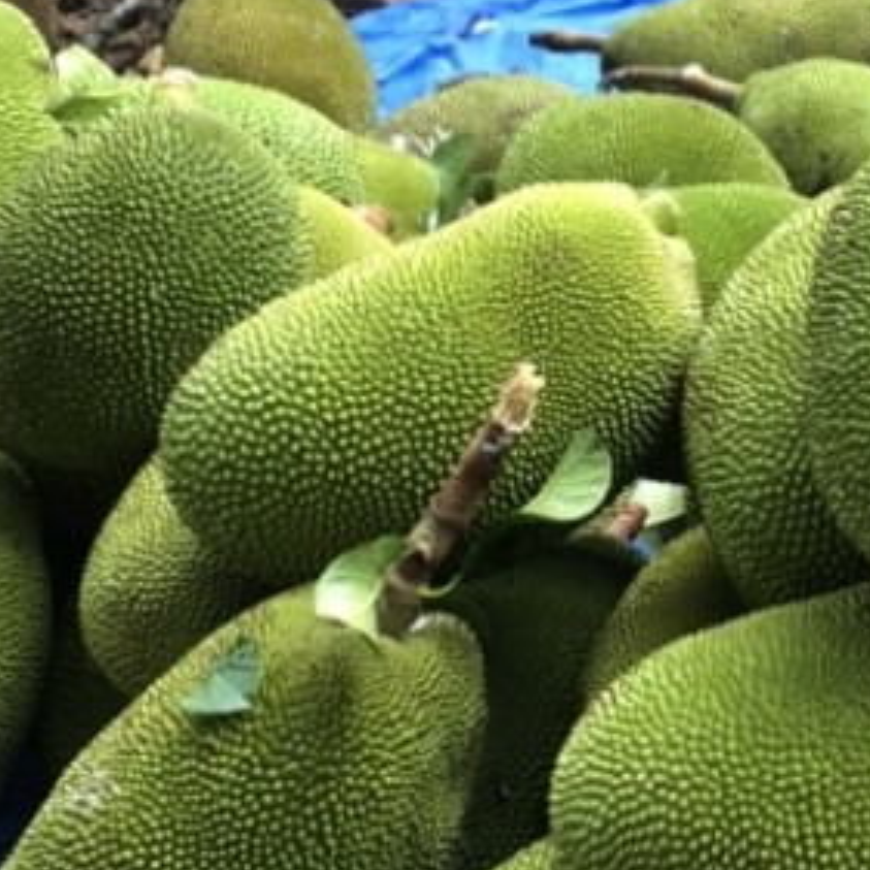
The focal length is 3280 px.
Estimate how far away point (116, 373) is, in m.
2.087
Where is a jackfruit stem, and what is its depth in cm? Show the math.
Position in the image: (456, 509)
Edges: (382, 636), (530, 366)
Size in the image = √((530 − 382)² + (636 − 366)²) = 308 px
Actual size ≈ 17.2 cm
Depth = focal length × actual size / size in the image = 3280 × 17.2 / 308 = 183.2 cm
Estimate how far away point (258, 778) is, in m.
1.820
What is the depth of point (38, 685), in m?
2.182
